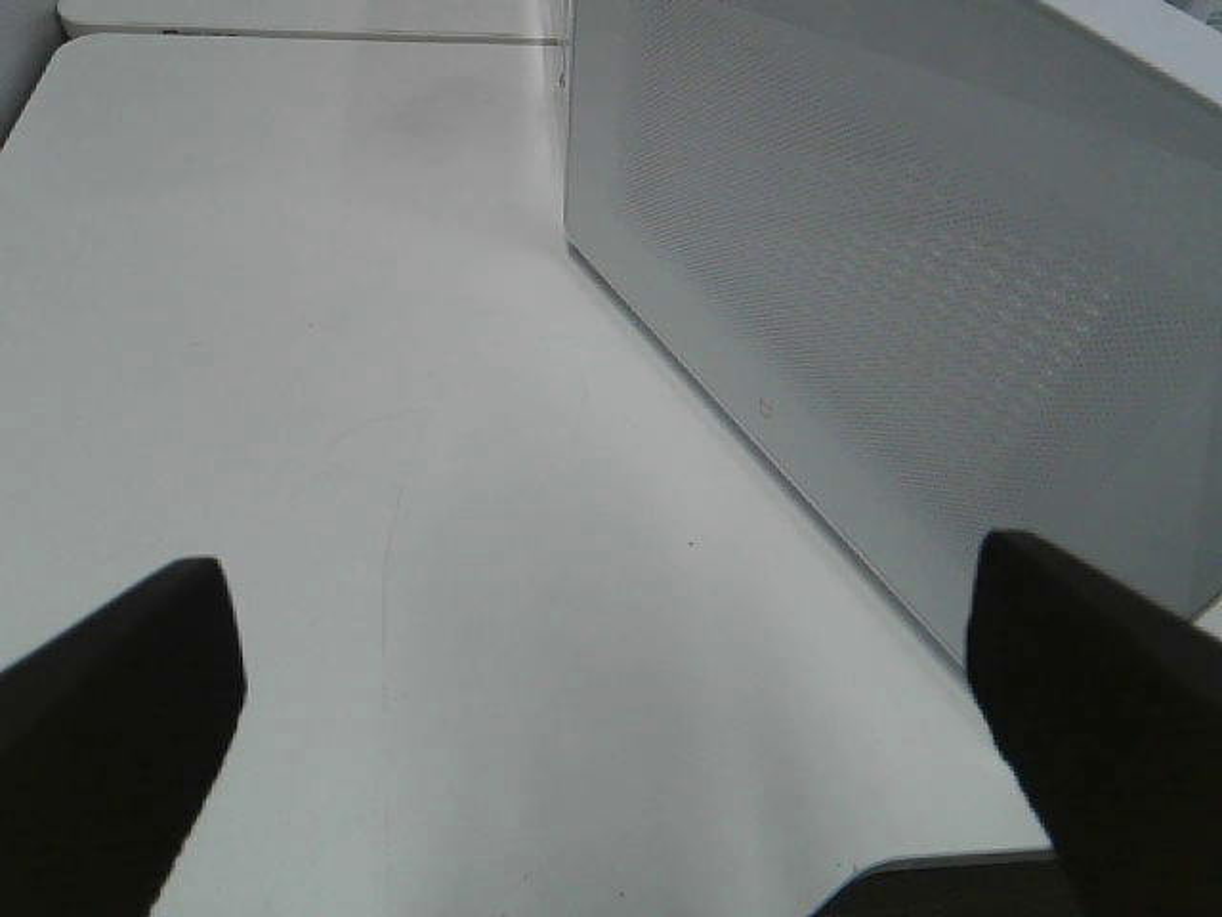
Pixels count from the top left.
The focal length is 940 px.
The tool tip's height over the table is 0.240 m.
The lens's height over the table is 0.352 m.
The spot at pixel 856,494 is 0.034 m above the table.
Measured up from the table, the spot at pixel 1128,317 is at 0.182 m.
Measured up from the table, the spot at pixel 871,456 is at 0.060 m.
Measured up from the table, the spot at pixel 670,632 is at 0.000 m.
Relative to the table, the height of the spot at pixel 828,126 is 0.173 m.
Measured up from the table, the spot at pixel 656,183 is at 0.092 m.
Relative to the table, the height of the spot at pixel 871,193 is 0.162 m.
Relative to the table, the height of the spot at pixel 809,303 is 0.101 m.
